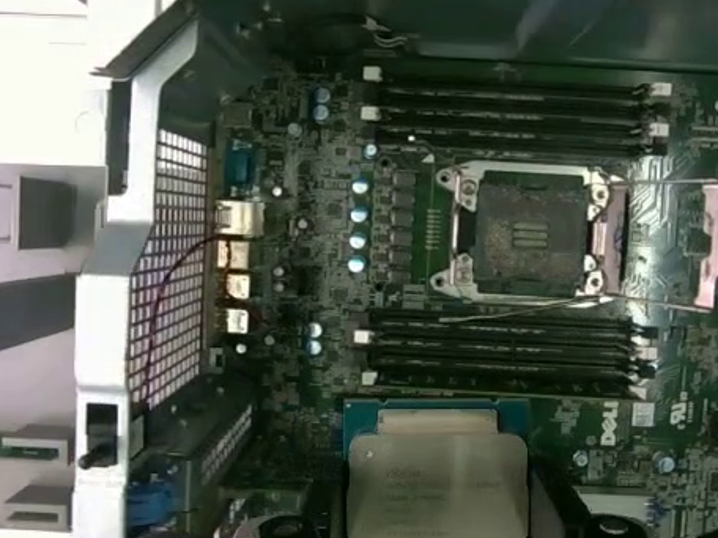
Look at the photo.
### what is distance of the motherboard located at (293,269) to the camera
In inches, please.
13.5 in

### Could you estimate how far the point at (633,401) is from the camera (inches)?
13.2 in

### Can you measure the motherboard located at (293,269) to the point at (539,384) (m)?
0.147 m

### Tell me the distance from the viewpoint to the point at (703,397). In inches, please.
13.1 in

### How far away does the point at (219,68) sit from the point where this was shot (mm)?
245 mm

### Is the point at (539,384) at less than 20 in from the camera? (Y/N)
Y

